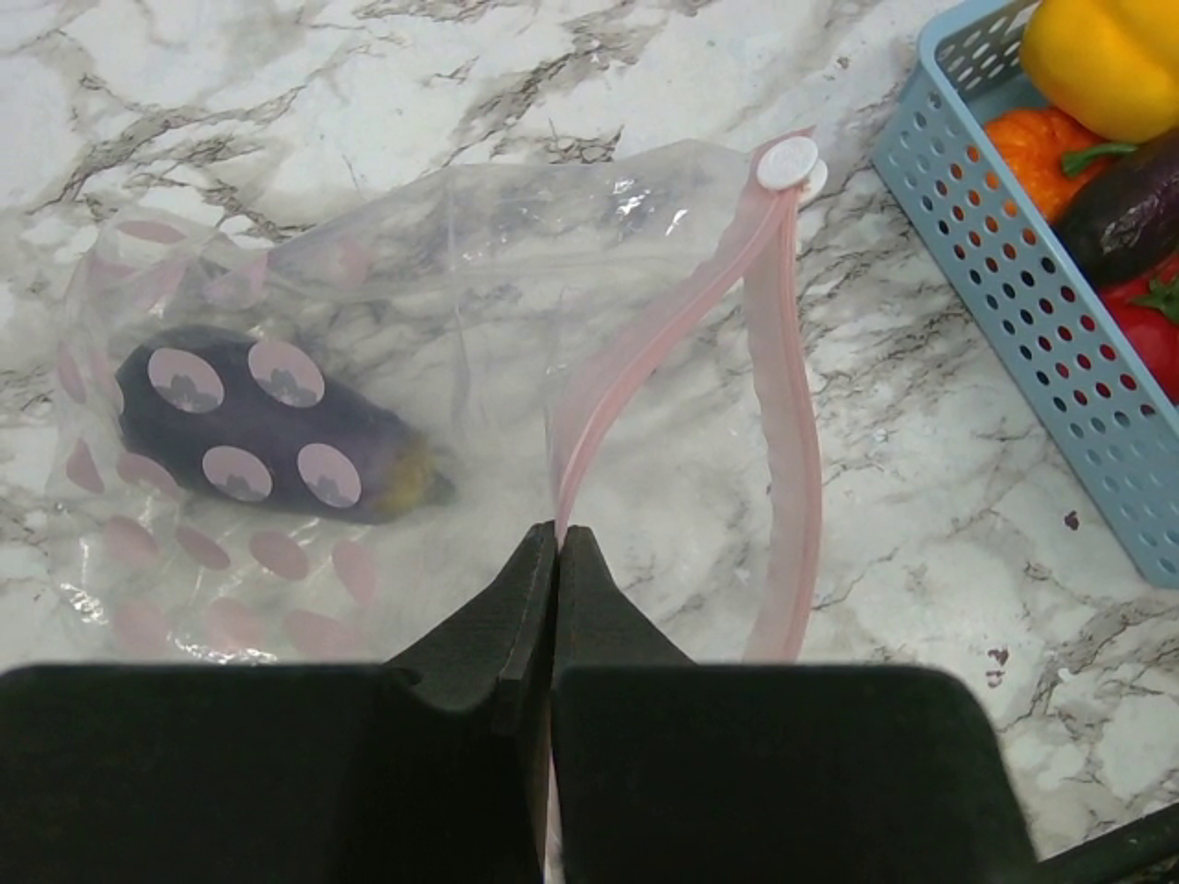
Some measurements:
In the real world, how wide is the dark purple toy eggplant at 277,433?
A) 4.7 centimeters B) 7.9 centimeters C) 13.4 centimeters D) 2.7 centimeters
B
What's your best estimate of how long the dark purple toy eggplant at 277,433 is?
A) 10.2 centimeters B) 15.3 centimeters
B
